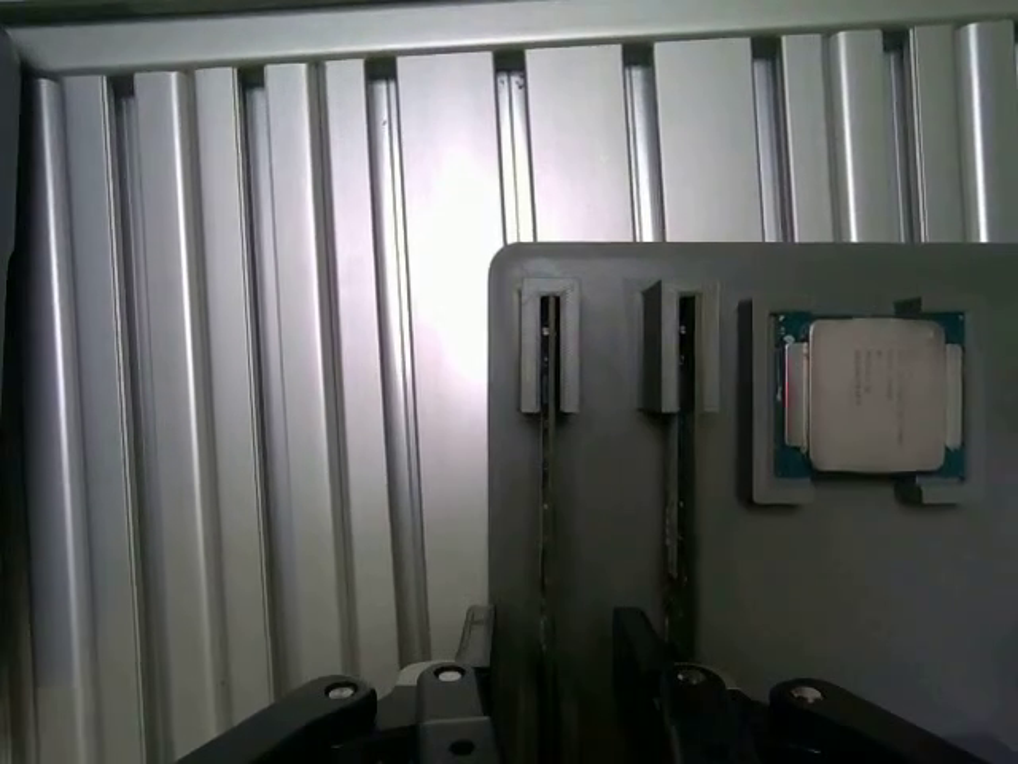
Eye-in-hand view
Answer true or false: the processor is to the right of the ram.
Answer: true
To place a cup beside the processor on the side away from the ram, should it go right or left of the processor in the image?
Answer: right
